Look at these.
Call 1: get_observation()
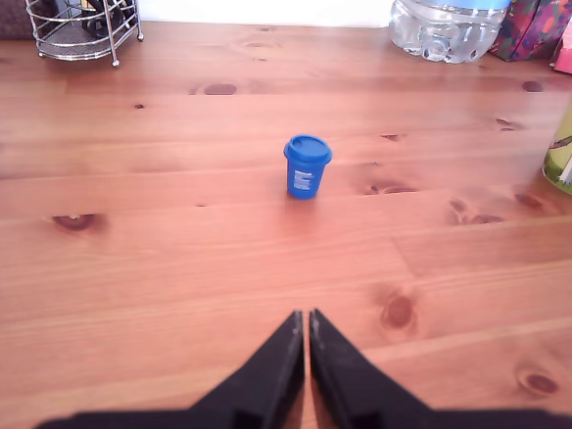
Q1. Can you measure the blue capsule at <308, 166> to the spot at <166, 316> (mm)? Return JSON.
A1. {"value_mm": 145}

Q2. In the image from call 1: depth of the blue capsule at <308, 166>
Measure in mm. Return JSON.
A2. {"value_mm": 325}

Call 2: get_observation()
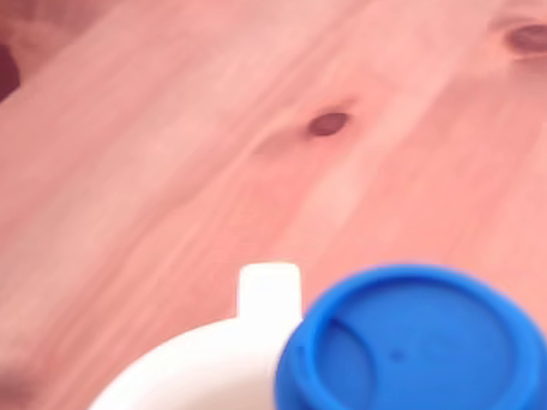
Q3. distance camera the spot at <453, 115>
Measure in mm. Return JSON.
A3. {"value_mm": 310}

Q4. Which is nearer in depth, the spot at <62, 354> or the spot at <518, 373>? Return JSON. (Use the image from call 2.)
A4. {"value": "spot at <518, 373>"}

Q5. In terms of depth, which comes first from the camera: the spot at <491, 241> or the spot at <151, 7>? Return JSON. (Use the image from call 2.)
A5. {"value": "spot at <491, 241>"}

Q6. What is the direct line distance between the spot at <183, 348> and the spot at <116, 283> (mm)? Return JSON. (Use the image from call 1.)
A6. {"value_mm": 64}

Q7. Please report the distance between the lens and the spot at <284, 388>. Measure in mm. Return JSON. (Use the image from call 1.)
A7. {"value_mm": 83}

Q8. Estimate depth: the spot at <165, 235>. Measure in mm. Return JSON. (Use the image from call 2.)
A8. {"value_mm": 278}

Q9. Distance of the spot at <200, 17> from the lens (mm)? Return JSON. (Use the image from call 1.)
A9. {"value_mm": 632}

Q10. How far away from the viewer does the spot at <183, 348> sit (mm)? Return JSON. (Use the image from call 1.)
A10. {"value_mm": 239}

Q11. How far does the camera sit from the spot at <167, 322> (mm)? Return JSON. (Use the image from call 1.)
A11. {"value_mm": 251}

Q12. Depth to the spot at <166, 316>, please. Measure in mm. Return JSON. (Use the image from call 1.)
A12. {"value_mm": 254}

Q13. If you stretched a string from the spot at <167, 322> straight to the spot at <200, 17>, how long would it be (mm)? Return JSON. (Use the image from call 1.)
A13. {"value_mm": 513}

